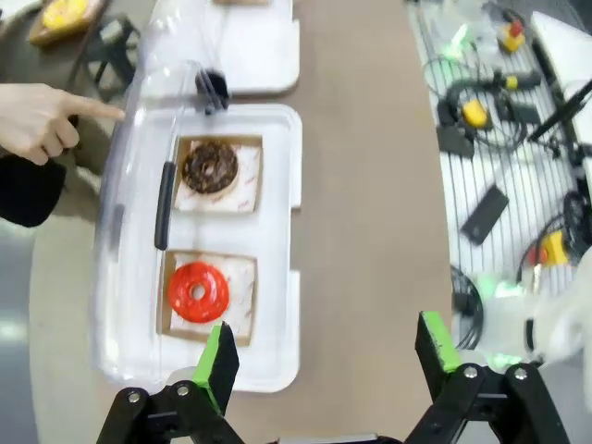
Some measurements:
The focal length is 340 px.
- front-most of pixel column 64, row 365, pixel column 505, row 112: Pixel column 505, row 112.
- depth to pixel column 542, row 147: 71.6 cm.
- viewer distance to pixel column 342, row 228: 52.0 cm.
